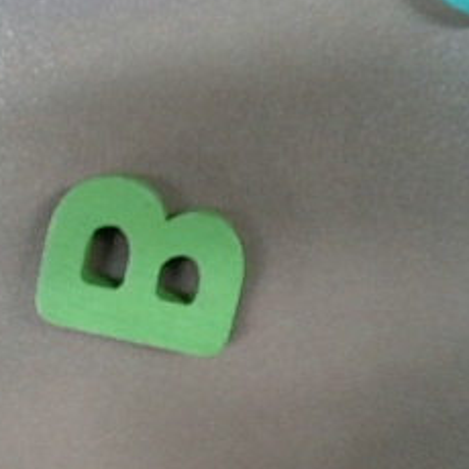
The small green letter at (131, 310) is roughly 31 mm across.
